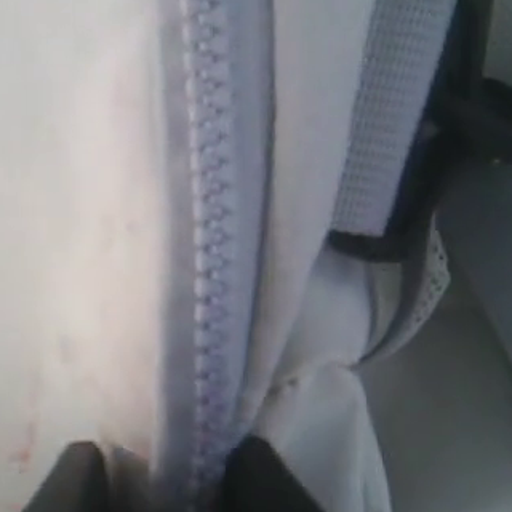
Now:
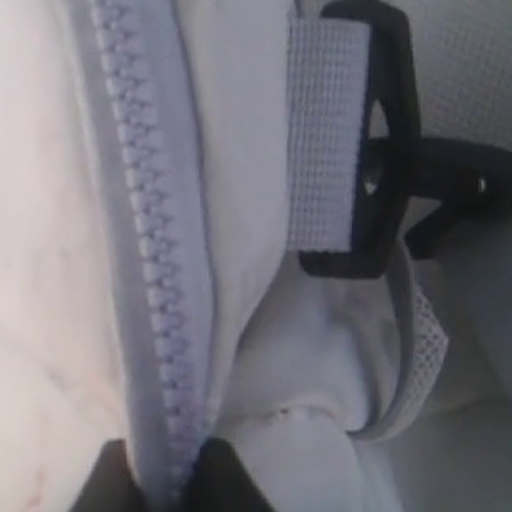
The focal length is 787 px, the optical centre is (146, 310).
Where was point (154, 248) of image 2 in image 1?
moved
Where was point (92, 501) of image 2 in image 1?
on the gripper
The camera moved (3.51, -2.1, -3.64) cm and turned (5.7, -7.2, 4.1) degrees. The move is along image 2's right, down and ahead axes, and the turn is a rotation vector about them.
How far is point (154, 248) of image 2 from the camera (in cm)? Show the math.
Same point in image 1: it moved, so can't triangulate
Estimated depth ≈ 9.7 cm
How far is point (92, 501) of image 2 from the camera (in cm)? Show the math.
Same point in image 1: it moves with the camera, so can't triangulate
Estimated depth ≈ 9.8 cm
